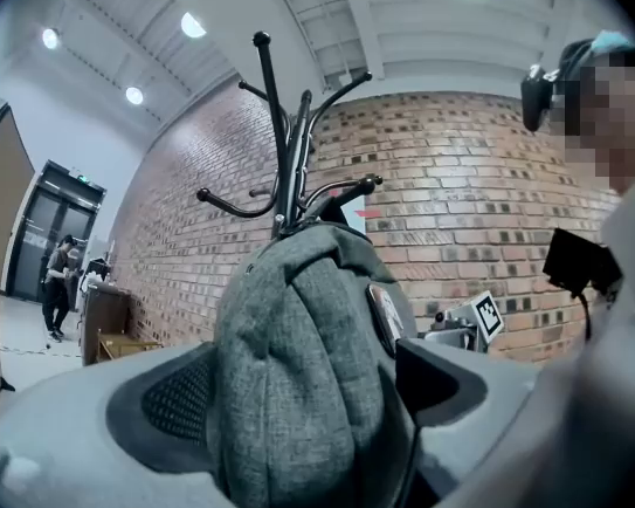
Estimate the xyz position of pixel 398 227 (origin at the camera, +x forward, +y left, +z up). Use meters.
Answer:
(0.631, -0.303, 0.100)

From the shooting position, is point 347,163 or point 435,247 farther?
point 347,163

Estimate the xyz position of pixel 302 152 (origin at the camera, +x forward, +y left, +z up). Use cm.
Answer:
(28.9, 2.6, 17.9)

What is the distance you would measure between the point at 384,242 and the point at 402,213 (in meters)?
0.142

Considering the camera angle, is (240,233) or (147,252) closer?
(240,233)

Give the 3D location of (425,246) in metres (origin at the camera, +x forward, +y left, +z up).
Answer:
(0.580, -0.384, 0.030)

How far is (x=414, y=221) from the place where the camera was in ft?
2.021

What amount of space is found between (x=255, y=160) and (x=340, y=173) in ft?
2.087

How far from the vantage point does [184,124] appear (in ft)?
7.991

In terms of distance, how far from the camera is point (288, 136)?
0.988 feet

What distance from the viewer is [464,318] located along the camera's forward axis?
0.209m

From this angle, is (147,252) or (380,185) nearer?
(380,185)

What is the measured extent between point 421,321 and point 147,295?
1991 millimetres

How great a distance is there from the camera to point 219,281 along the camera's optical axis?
0.876m

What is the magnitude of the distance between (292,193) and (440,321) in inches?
12.37

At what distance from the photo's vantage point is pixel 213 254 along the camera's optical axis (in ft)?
3.125

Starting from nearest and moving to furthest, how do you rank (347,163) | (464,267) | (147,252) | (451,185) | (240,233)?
(464,267) → (451,185) → (347,163) → (240,233) → (147,252)

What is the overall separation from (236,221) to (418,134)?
1.067m

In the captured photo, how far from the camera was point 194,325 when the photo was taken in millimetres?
860

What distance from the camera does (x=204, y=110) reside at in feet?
7.198

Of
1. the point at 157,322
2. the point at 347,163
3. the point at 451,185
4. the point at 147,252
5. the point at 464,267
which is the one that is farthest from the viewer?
the point at 147,252

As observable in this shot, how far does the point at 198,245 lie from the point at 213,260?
0.761 feet

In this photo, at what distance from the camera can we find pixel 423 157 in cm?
67.6
